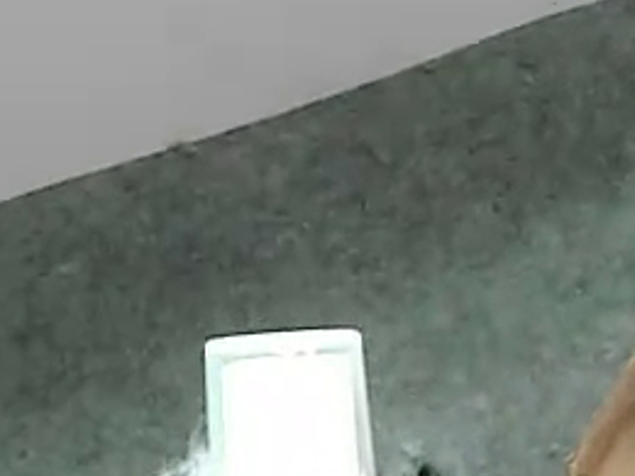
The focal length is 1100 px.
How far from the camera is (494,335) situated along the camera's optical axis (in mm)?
437

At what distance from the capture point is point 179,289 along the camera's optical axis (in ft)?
1.469

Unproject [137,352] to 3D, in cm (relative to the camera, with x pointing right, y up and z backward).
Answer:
(-7.1, -4.5, -42.9)

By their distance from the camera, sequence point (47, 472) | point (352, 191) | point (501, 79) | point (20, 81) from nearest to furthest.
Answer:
1. point (47, 472)
2. point (20, 81)
3. point (352, 191)
4. point (501, 79)

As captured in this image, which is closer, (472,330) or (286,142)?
(472,330)

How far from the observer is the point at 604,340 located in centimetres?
43.7

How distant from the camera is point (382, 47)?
51.3 centimetres

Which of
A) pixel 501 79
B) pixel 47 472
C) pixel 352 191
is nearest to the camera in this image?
pixel 47 472

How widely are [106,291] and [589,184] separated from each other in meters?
0.214

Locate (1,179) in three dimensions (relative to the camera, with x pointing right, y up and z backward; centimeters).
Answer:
(-13.4, 2.5, -46.5)

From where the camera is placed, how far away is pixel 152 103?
473 mm

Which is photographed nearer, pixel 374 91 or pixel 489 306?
pixel 489 306

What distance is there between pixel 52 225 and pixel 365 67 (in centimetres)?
16.1

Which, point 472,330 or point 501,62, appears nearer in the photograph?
point 472,330

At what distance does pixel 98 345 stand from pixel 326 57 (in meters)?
0.168

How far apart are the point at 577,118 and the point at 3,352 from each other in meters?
0.275

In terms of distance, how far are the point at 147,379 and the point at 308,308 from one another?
0.233ft

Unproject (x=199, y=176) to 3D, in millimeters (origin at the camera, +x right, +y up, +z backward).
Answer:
(-52, 27, -484)

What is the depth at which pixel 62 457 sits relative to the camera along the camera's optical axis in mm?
399

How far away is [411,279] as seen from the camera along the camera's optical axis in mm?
454

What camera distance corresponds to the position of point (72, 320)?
17.22 inches

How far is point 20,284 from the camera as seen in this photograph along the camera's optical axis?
44.7 centimetres

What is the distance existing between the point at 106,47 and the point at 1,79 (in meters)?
0.043
